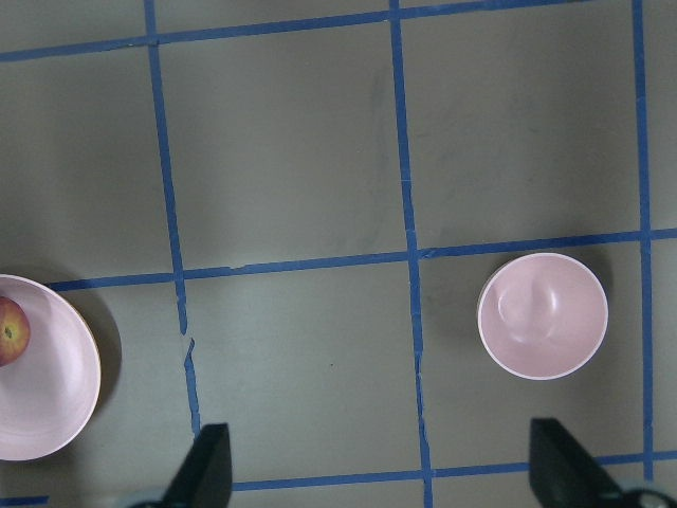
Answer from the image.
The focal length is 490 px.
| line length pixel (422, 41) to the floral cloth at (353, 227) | not visible |
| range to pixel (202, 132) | 49.5 centimeters |
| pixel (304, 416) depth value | 52.3 centimeters |
